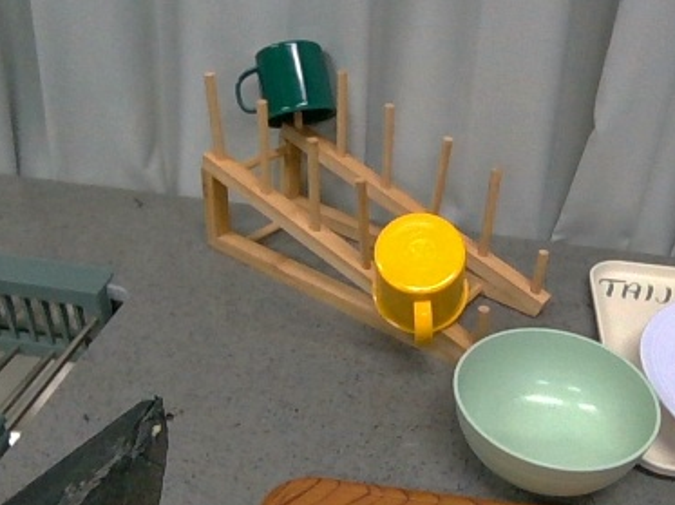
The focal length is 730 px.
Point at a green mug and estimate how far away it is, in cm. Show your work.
Location: (292, 69)
Endpoints: (279, 43), (286, 119)
Apparent size = √((286 − 279)² + (119 − 43)²) = 76 px
Physical size ≈ 7.2 cm
Depth = focal length × physical size ÷ apparent size = 730 × 7.2 ÷ 76 = 69.2 cm
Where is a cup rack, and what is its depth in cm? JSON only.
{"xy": [315, 223], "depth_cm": 63.8}
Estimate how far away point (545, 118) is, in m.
0.69
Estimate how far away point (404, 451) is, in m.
0.51
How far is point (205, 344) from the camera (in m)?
0.60
